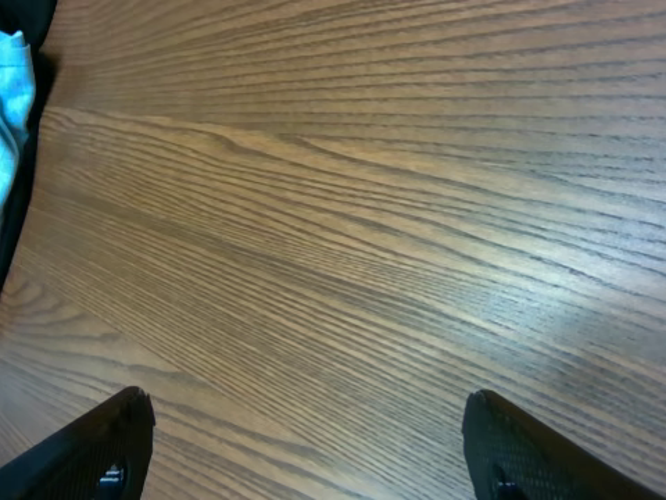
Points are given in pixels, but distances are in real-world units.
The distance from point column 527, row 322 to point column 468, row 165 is 7.7 centimetres.
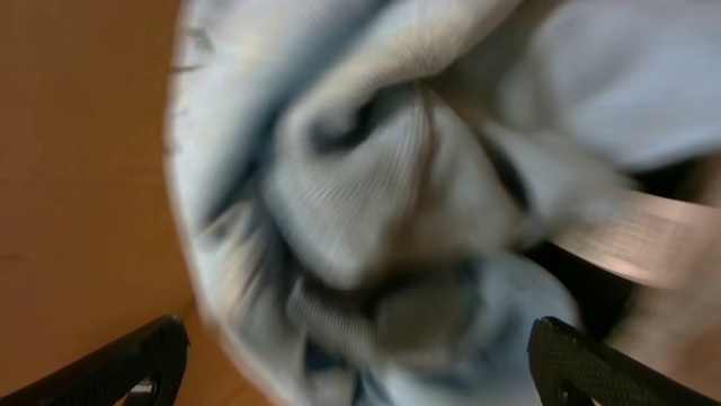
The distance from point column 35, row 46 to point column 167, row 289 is 36.9 centimetres.
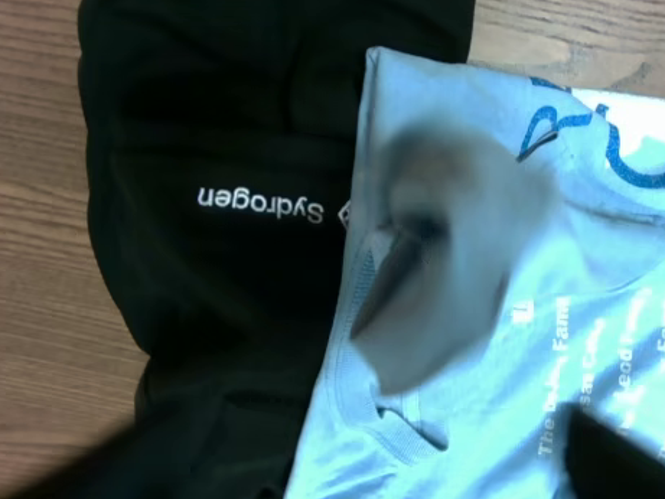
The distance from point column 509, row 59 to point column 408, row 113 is 6.5 centimetres.
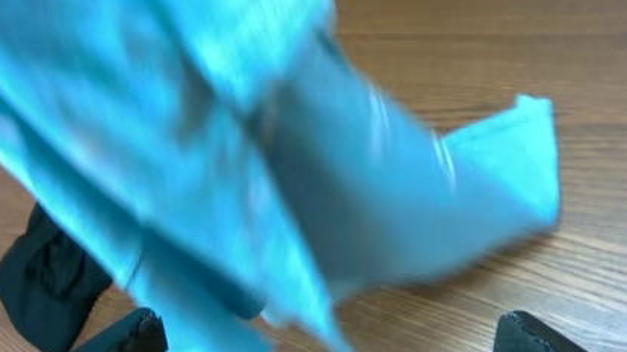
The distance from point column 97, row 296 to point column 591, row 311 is 53.1 centimetres.
